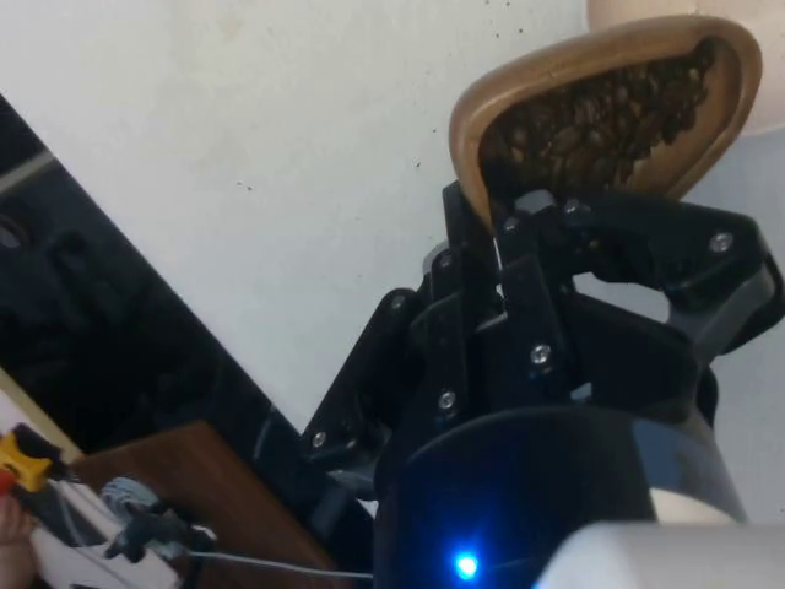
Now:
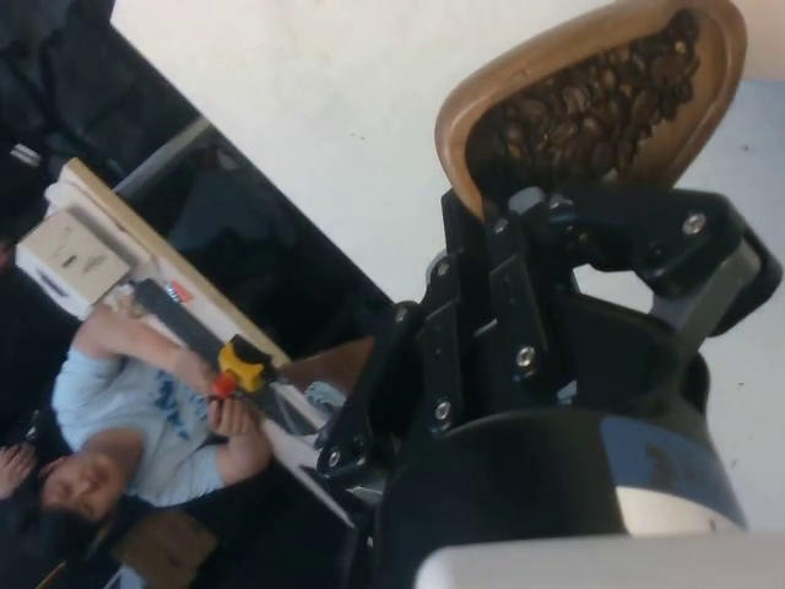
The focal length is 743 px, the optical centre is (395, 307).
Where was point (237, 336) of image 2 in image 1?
[21, 426]
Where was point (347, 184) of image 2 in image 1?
[220, 239]
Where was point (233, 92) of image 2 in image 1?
[97, 128]
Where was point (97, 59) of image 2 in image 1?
out of view
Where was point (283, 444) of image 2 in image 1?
[56, 560]
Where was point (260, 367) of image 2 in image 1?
[47, 462]
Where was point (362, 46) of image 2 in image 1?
[272, 88]
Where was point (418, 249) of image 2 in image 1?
[292, 314]
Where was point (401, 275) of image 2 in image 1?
[265, 343]
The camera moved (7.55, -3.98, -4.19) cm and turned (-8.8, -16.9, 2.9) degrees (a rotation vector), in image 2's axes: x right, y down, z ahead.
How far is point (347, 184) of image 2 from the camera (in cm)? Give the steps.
In image 1: (220, 239)
Lens distortion: small
With the camera's turn undone = (220, 239) rotated by (8.8, 16.9, -2.9) degrees = (435, 127)
Shift in x = 435 - 347 = 88 px
Pixels from centre = 435 - 395 = 40 px
Depth = (focal length × move right - pixels from centre × move ahead) / shift = (743 × 7.55 - 40 × (-4.19)) / 88 = (5609.65 - (-167.6)) / 88 = 5777.25 / 88 = 65.7 cm
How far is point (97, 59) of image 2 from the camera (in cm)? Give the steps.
In image 1: out of view, so can't triangulate
Depth ≈ 151.6 cm
